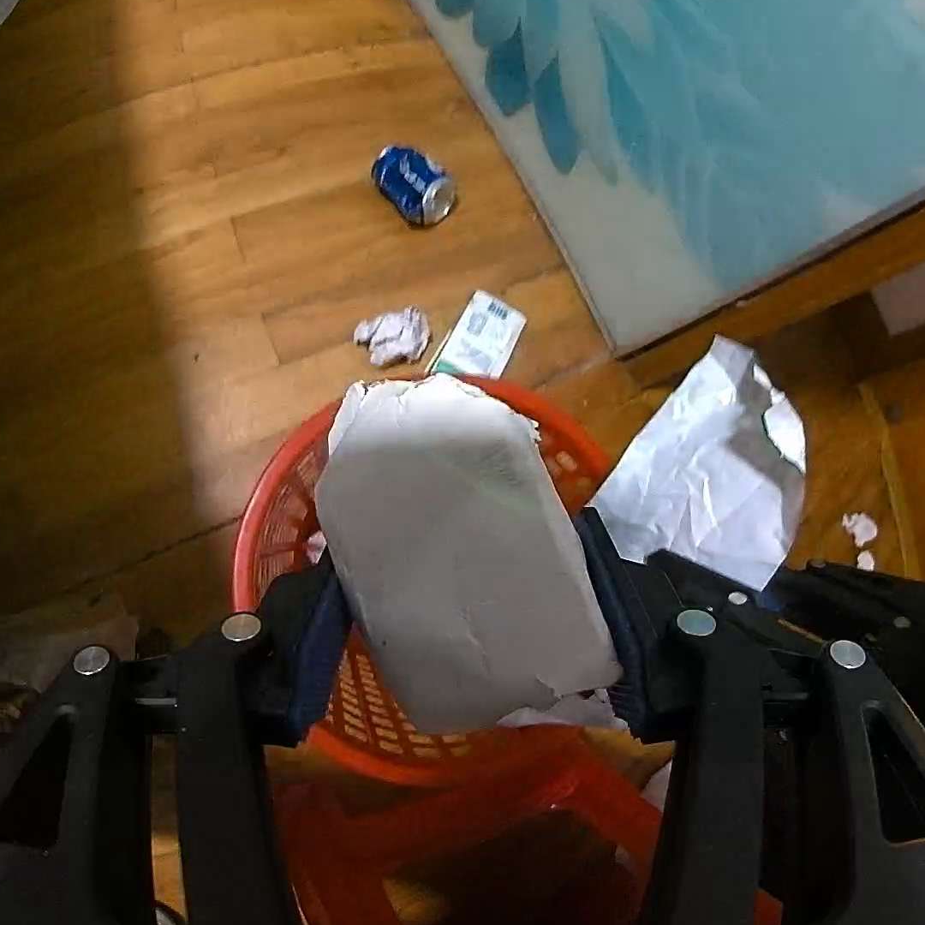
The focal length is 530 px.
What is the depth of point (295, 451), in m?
0.296
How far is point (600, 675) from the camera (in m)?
0.078
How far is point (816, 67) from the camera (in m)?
0.290
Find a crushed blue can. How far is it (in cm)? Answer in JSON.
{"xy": [413, 185], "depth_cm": 59.2}
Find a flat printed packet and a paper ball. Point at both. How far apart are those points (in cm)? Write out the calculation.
Flat printed packet: pixel (480, 345), depth ≈ 62.1 cm
Paper ball: pixel (394, 337), depth ≈ 56.7 cm
Offset across the image ≈ 9.5 cm
Depth offset = 62.1 - 56.7 = 5.4 cm
Distance = sqrt(offset across the image^2 + depth offset^2) = sqrt(9.5^2 + 5.4^2) = 10.9 cm
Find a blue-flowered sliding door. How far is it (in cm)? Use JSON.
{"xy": [724, 67], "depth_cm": 36.6}
